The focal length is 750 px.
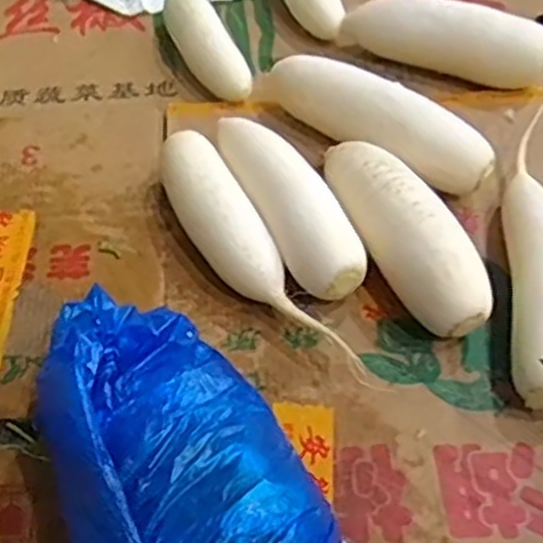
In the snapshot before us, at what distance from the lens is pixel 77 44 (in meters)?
0.939

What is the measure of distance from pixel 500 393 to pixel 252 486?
27.2cm

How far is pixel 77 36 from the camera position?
3.119ft

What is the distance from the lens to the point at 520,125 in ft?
2.745

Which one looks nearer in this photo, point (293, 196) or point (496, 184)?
point (293, 196)

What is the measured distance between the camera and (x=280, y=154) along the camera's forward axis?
0.706m

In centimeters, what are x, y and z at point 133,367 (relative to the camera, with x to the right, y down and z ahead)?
(-10.1, 7.0, 53.3)

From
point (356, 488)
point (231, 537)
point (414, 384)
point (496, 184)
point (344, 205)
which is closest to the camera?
point (231, 537)

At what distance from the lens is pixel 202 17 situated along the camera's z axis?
0.888 meters

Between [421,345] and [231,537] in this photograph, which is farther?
[421,345]

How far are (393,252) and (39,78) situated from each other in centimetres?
49.0

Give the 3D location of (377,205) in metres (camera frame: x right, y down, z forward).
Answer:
(0.090, -0.055, 0.681)

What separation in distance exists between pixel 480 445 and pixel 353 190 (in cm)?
25.1

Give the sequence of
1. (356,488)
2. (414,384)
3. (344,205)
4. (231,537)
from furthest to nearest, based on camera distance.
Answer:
(344,205) > (414,384) > (356,488) > (231,537)

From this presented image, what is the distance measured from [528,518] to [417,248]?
0.757 ft

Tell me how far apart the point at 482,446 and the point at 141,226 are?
374 millimetres

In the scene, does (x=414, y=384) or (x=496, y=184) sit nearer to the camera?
(x=414, y=384)

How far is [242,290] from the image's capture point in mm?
672

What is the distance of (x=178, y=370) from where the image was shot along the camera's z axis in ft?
1.750

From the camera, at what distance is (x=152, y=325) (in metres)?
0.553

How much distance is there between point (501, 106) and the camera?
85.3cm

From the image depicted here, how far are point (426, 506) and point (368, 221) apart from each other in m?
0.253

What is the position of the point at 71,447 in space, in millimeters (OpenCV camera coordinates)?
(-133, 117, 475)
